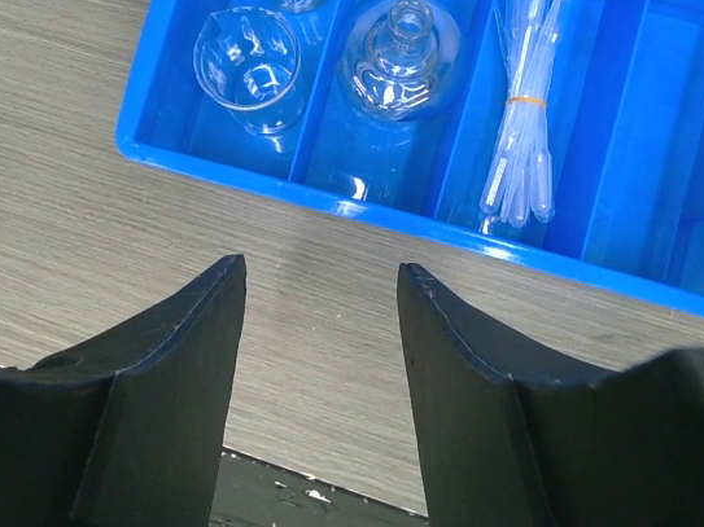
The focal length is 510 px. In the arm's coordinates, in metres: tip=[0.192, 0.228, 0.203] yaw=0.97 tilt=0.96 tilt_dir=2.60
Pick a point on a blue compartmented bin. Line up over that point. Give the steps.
Blue compartmented bin: pixel (645, 102)
Going straight down, the gripper lands at: (345, 266)
Offset right in the image ≈ 0.197 m
Offset up in the image ≈ 0.108 m
Image right, in the arm's axes = (cos(yaw), sin(yaw)) = (cos(0.97), sin(0.97)) = (0.565, 0.825)
Image up, in the arm's axes = (-sin(yaw), cos(yaw)) = (-0.825, 0.565)
Move = offset right × image right + offset up × image up = 0.197 × (0.565, 0.825) + 0.108 × (-0.825, 0.565) = (0.022, 0.224) m
New position = tip + move = (0.192, 0.228) + (0.022, 0.224) = (0.214, 0.452) m
Distance to move = √(0.022² + 0.224²) = 0.225 m
Lined up already (within 0.02 m)? 0.225 ≥ 0.02, so no
